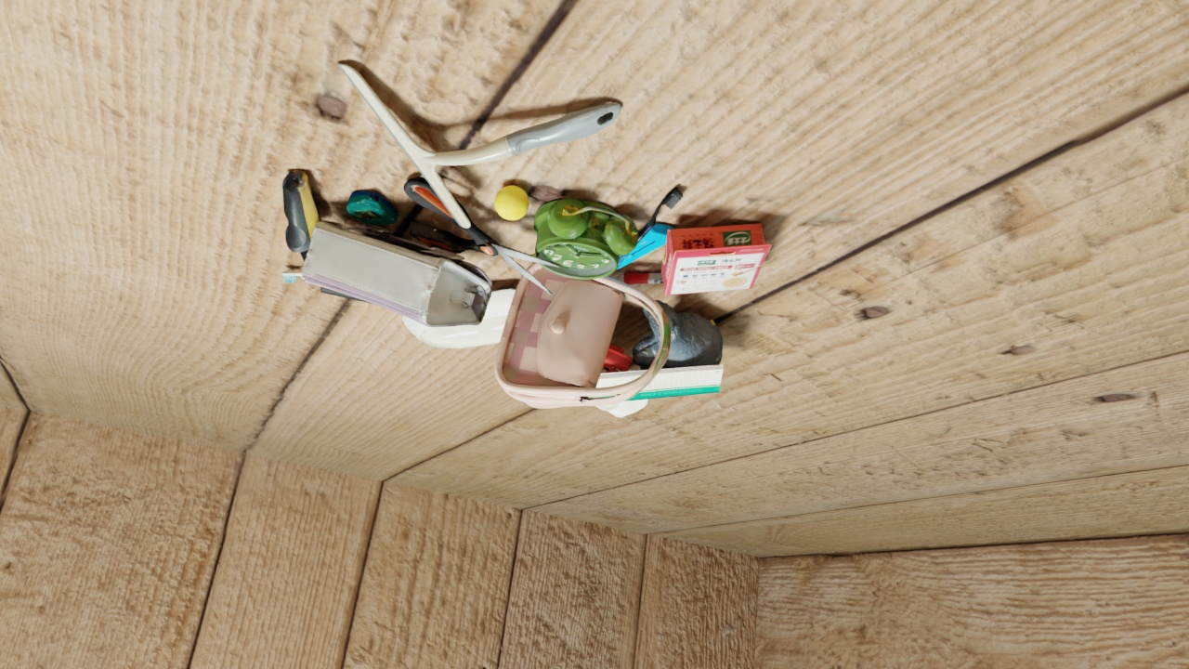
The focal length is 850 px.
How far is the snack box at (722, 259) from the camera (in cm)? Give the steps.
Edge pixels: (663, 260), (768, 253)
Actual size parallel to the image plane ≈ 12.7 cm
Size in pixels = sqrt((768 - 663)^2 + (260 - 253)^2) = 105 px
Depth = focal length * actual size / size in pixels = 850 * 12.7 / 105 = 102.8 cm
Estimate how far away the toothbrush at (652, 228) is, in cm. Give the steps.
Edge pixels: (680, 186), (619, 269)
Actual size parallel to the image plane ≈ 12.4 cm
Size in pixels = sqrt((680 - 619)^2 + (269 - 186)^2) = 103 px
Depth = focal length * actual size / size in pixels = 850 * 12.4 / 103 = 102.3 cm
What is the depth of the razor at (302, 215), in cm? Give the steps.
Edge pixels: (298, 169), (304, 260)
Actual size parallel to the image plane ≈ 11.6 cm
Size in pixels = sqrt((304 - 298)^2 + (260 - 169)^2) = 91 px
Depth = focal length * actual size / size in pixels = 850 * 11.6 / 91 = 108.4 cm
